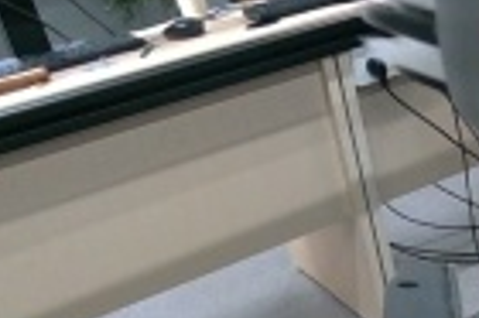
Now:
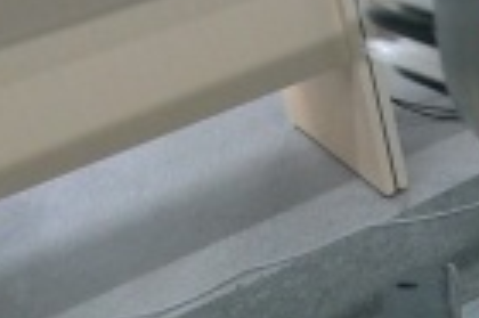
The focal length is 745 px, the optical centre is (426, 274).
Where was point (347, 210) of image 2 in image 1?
out of view
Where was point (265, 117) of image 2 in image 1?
[270, 260]
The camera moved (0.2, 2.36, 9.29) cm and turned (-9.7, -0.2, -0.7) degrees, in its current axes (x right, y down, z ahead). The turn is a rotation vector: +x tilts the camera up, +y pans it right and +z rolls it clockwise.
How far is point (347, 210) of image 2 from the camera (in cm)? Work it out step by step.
In image 1: out of view, so can't triangulate
Depth ≈ 169.8 cm
